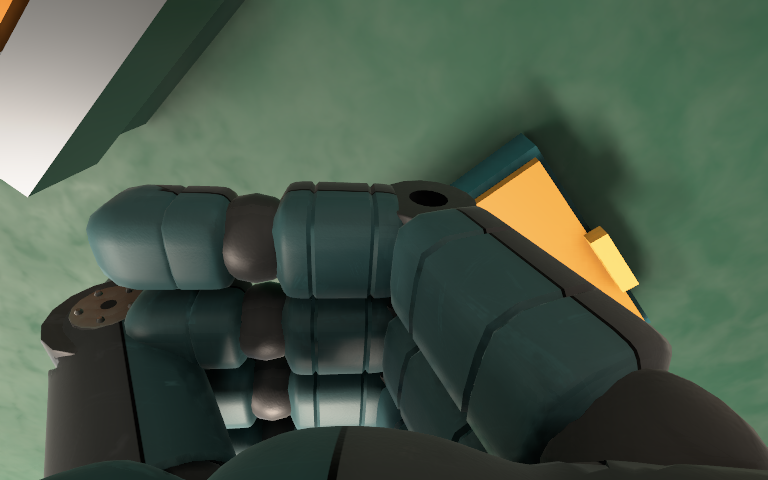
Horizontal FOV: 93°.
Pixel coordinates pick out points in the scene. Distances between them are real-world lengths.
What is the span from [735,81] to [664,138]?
2.17 inches

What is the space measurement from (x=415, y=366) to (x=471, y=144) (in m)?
0.248

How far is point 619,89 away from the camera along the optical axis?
0.899ft

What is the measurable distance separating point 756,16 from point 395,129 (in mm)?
257

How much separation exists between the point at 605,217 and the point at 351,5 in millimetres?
275

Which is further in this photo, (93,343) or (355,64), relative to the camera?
(355,64)

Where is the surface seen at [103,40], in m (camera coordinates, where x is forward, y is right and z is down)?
(0.161, -0.124, -0.088)

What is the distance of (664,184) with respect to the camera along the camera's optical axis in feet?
1.023

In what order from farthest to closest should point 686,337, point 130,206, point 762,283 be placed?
1. point 686,337
2. point 762,283
3. point 130,206

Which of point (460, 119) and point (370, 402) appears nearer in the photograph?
point (370, 402)

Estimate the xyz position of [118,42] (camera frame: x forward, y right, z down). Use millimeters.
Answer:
(161, -117, -87)

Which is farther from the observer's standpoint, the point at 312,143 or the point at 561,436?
the point at 312,143

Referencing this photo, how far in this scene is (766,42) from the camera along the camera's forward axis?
25.6 centimetres

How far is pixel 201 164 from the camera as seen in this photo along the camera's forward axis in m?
0.312

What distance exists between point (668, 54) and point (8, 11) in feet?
1.262

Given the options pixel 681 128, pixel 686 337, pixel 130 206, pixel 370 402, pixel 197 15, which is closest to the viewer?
pixel 130 206

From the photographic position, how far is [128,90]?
19.4 centimetres

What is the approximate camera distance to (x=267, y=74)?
27.4 centimetres

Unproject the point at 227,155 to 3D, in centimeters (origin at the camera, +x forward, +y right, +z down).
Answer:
(30.7, -13.2, -7.1)

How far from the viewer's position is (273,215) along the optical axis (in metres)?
0.086

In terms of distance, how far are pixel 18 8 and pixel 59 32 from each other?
0.086 feet

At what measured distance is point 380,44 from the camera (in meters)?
0.262

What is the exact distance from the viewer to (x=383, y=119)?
289mm
